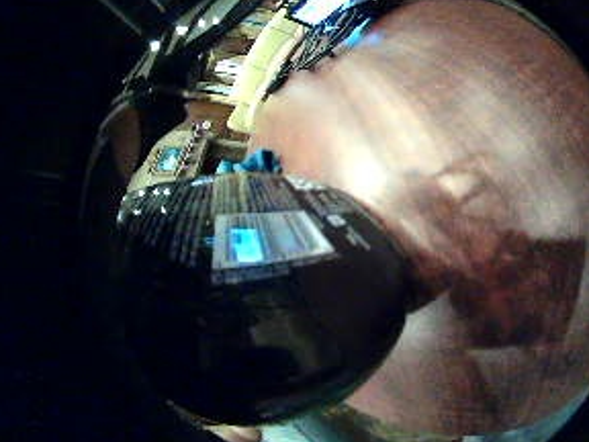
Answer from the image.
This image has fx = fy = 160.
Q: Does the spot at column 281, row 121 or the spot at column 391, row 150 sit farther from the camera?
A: the spot at column 281, row 121
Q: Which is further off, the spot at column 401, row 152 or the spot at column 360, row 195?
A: the spot at column 360, row 195
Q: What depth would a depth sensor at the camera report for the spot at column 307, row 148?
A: approximately 14.8cm
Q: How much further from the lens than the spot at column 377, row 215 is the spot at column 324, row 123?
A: approximately 5.2cm
